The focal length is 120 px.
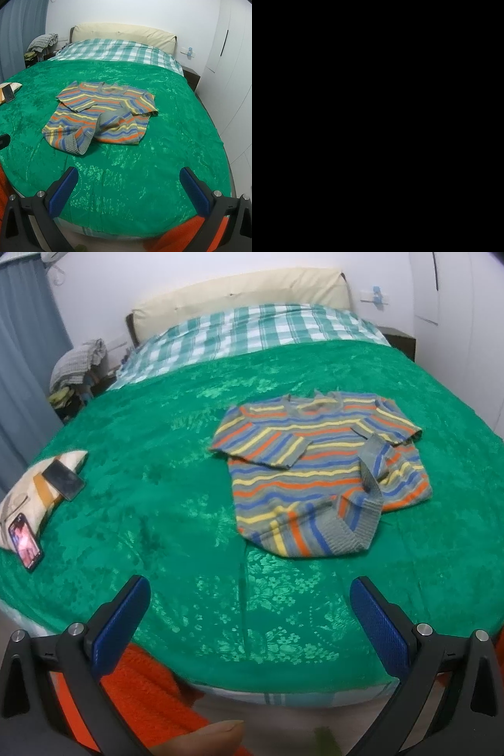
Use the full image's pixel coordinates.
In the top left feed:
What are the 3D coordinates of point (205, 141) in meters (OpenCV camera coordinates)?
(0.316, 0.059, 0.397)

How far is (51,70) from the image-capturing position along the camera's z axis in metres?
0.775

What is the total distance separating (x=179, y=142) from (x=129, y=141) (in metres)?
0.171

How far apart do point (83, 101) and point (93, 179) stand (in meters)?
0.333

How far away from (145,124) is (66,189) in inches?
14.17

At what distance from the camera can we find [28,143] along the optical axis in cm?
29.3

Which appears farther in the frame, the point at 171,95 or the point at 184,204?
the point at 171,95

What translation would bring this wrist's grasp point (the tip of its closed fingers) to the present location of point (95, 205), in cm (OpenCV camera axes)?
(-7.3, 13.3, 9.0)

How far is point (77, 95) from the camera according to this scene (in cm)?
49.8

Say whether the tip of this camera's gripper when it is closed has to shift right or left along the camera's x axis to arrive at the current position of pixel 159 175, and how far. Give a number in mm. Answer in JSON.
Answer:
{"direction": "right", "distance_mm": 87}

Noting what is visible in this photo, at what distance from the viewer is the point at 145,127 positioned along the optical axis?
409 millimetres

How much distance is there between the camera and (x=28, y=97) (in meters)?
0.473

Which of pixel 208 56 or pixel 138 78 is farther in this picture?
pixel 208 56

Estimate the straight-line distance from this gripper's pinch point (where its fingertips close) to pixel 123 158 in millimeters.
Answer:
197

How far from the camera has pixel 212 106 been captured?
133.0 centimetres

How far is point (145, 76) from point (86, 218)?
838 mm

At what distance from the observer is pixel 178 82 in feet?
2.681

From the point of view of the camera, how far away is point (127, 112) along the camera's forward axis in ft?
1.429

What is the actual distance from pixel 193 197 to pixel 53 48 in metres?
2.746

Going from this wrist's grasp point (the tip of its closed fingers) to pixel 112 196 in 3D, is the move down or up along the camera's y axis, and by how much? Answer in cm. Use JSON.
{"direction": "down", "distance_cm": 11.8}

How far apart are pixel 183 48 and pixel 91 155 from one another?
206.8 centimetres

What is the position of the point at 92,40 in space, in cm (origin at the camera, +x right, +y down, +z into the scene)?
(-49.3, -128.5, 139.9)

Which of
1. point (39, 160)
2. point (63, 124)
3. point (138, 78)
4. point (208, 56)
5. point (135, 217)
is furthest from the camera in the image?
point (208, 56)

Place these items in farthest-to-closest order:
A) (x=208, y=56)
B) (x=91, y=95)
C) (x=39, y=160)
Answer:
(x=208, y=56), (x=91, y=95), (x=39, y=160)

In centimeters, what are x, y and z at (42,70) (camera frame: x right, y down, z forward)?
(-73.2, -49.8, 78.6)

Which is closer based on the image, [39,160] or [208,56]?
[39,160]

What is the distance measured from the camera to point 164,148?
35.4 cm
